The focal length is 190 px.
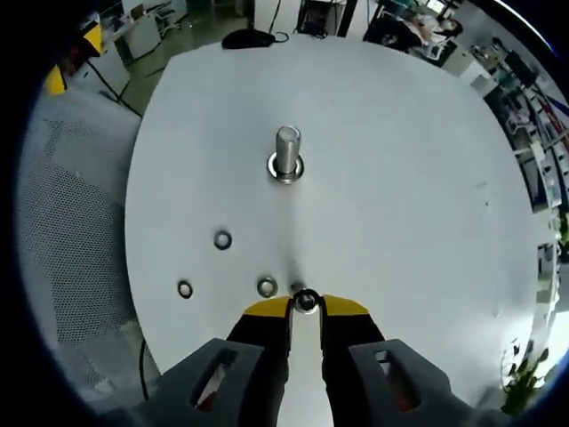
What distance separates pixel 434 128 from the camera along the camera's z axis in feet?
0.82

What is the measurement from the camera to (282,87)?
0.22 metres

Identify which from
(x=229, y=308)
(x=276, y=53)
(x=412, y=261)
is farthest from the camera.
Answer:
(x=276, y=53)

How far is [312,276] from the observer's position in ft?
0.56

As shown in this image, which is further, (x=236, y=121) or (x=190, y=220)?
(x=236, y=121)

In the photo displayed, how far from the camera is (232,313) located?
0.15m

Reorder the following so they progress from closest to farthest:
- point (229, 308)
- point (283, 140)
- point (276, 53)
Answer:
point (283, 140) < point (229, 308) < point (276, 53)

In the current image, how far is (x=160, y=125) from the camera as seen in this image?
0.623 ft

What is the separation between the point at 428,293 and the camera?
17.8 centimetres

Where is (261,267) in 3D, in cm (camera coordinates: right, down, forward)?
(-3.5, 4.8, 16.6)

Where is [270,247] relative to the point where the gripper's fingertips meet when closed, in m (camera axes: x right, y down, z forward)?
(-0.038, -0.025, 0.044)

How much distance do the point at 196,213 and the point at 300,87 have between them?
21.7cm

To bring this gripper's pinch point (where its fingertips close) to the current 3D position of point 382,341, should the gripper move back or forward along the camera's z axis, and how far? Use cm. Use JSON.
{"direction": "back", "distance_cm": 6.9}

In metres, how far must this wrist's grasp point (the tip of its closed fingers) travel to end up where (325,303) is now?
0.04

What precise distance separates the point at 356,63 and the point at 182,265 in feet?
1.41

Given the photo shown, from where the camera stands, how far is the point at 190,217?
0.17 meters

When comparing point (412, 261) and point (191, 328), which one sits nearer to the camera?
point (191, 328)

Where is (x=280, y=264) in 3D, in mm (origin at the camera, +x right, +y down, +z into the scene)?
(-17, 46, 169)

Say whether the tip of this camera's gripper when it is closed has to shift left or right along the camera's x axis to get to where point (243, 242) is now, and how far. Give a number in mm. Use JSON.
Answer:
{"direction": "left", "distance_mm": 64}

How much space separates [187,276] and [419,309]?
25.9 centimetres

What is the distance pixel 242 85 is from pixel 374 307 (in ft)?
1.08

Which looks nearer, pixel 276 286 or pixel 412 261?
pixel 276 286

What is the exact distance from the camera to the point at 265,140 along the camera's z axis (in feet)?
0.65

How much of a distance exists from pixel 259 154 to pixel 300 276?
13.2 centimetres

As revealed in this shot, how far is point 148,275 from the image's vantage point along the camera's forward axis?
147 mm

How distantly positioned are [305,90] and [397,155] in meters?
0.16

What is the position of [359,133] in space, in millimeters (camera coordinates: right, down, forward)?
(77, -103, 217)
